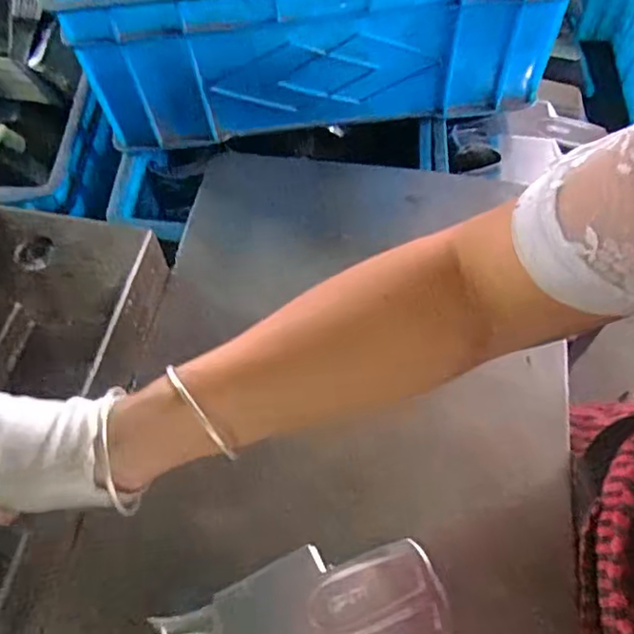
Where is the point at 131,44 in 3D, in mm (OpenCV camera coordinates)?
(-157, -234, 500)

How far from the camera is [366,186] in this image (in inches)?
22.31

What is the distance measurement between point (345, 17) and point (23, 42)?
20.27 inches

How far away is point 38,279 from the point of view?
45.9 cm

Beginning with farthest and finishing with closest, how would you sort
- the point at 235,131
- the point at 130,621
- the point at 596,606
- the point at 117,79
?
the point at 235,131, the point at 117,79, the point at 130,621, the point at 596,606

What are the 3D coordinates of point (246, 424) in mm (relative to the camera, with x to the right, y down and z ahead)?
(-36, 54, 319)

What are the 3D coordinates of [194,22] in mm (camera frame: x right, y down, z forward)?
(-101, -246, 484)

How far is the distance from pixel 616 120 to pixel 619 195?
73.4cm

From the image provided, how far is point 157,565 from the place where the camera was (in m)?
0.437

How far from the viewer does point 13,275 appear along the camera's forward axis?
1.515ft

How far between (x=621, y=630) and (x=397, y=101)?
46.8 centimetres

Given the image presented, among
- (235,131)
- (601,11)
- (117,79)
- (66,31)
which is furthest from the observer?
(601,11)

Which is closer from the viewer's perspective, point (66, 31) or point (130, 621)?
point (130, 621)

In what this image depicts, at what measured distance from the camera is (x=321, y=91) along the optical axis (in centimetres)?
55.9

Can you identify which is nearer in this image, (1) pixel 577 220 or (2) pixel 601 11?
(1) pixel 577 220

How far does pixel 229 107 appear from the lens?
565 millimetres

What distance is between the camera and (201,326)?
0.527 metres

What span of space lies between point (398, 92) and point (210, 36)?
19.0 centimetres

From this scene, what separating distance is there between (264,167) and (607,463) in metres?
0.396

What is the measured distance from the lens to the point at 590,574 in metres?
0.387

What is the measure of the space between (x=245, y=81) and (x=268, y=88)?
2.3cm

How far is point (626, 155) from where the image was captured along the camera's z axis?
0.242m

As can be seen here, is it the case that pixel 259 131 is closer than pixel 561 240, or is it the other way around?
pixel 561 240
